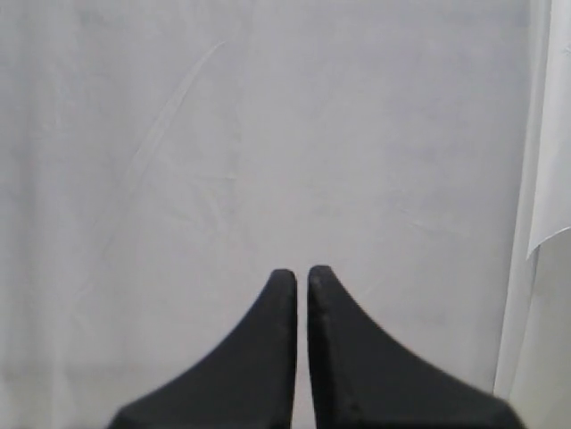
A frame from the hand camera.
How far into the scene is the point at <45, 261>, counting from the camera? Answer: 0.74 m.
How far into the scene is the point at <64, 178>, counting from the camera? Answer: 0.73 m.
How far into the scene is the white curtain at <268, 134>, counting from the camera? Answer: 0.73 m.
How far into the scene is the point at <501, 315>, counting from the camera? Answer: 0.75 m.
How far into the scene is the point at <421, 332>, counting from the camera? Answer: 0.75 m.
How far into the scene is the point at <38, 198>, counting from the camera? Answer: 0.73 m.
